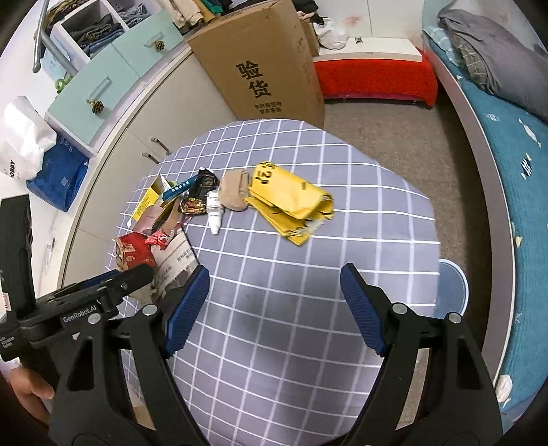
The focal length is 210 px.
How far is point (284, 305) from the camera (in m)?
0.213
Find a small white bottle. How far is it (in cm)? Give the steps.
Location: (214, 209)
Edge pixels: (213, 190), (217, 234)
Apparent size = √((217 - 213)² + (234 - 190)²) = 44 px
Physical size ≈ 6.1 cm
Distance = focal length · physical size / apparent size = 210 · 6.1 / 44 = 29.1 cm
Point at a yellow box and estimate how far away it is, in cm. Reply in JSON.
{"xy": [147, 199], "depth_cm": 28.2}
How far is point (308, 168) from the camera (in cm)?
27.6
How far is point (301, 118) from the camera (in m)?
1.050
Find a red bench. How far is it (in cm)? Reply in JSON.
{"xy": [373, 75], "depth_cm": 96.5}
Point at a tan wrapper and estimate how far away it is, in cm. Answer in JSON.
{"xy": [233, 190], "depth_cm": 27.6}
